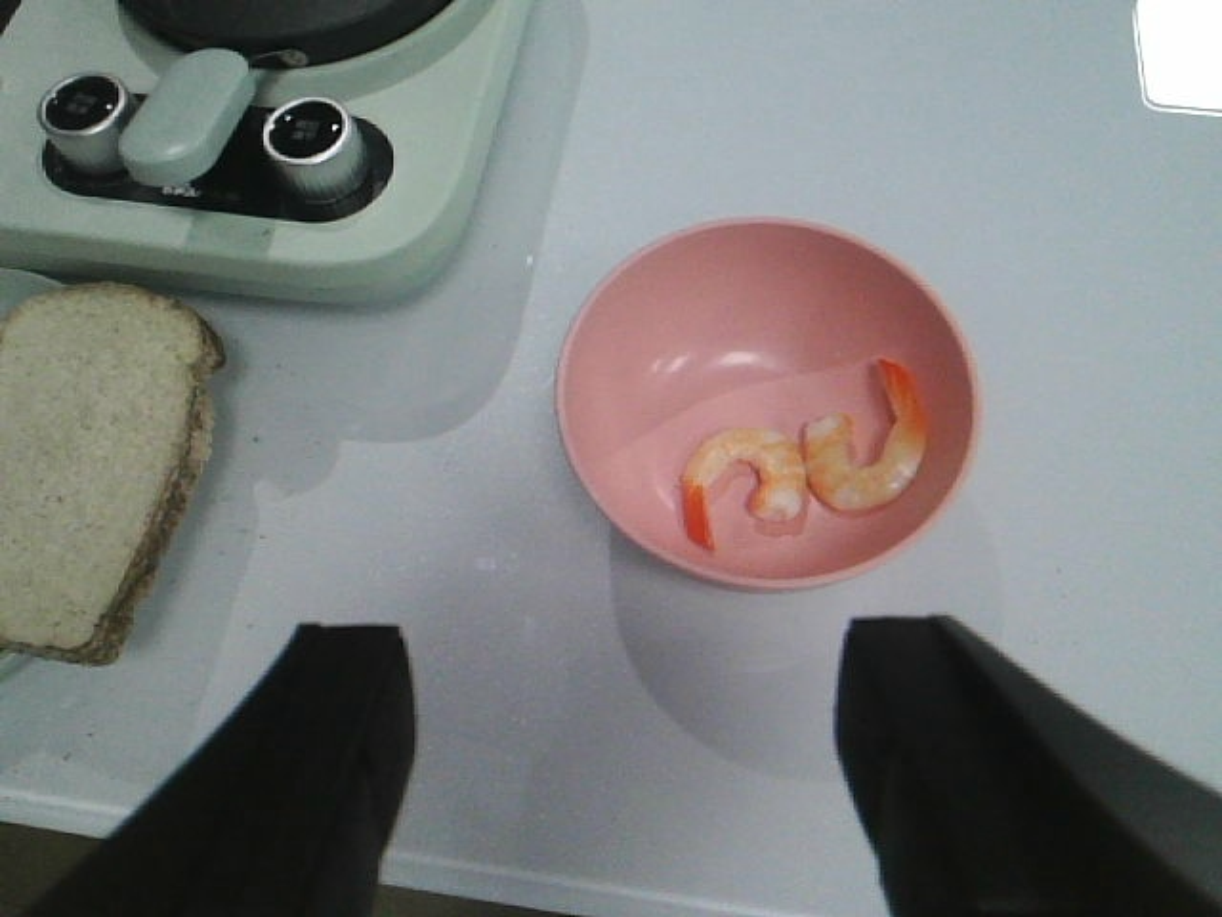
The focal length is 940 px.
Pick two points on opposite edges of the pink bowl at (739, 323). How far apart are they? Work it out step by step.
Real size ≈ 13.2 cm
Edge pixels: (597, 290), (934, 514)
Apparent size = √((934 − 597)² + (514 − 290)²) = 405 px
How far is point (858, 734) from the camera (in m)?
0.103
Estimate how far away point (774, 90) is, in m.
0.436
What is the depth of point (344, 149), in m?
0.336
